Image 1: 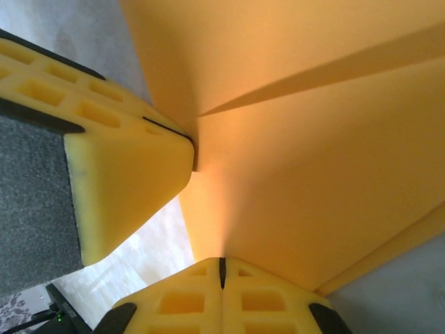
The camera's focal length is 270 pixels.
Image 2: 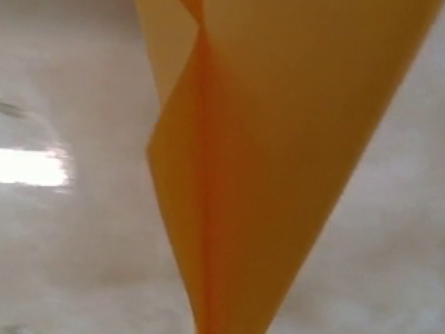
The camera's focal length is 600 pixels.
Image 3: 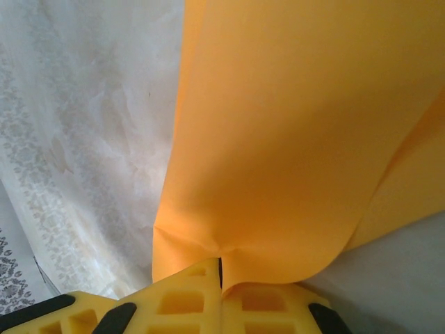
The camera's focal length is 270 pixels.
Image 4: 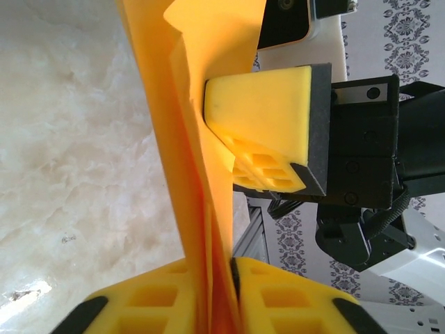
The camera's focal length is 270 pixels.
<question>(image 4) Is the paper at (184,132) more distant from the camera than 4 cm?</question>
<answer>yes</answer>
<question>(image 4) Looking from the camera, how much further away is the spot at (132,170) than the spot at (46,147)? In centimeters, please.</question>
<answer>The distance from the camera to the spot at (132,170) exceeds that to the spot at (46,147) by 9.3 cm.</answer>
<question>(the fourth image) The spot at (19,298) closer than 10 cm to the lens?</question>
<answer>no</answer>
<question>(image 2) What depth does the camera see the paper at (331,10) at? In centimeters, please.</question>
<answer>The camera is separated from the paper at (331,10) by 5.6 cm.</answer>
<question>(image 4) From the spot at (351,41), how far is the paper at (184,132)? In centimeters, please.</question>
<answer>A string stretched from the spot at (351,41) to the paper at (184,132) would measure 59.9 cm.</answer>
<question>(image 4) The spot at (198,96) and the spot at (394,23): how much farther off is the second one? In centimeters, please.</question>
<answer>Along the optical axis, the spot at (394,23) is offset behind the spot at (198,96) by 42.6 cm.</answer>
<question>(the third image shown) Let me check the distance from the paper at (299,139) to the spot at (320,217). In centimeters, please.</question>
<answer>The distance from the paper at (299,139) to the spot at (320,217) is 1.9 cm.</answer>
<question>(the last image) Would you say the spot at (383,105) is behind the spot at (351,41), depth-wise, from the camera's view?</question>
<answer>no</answer>
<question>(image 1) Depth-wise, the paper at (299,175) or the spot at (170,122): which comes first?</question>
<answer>Of the paper at (299,175) and the spot at (170,122), the lower depth value goes to the paper at (299,175).</answer>
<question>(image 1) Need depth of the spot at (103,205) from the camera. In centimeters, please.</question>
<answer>The spot at (103,205) lies at roughly 6.2 cm from the camera.</answer>
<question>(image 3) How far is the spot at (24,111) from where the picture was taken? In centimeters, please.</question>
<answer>From where the picture was taken, the spot at (24,111) is about 22.9 cm away.</answer>
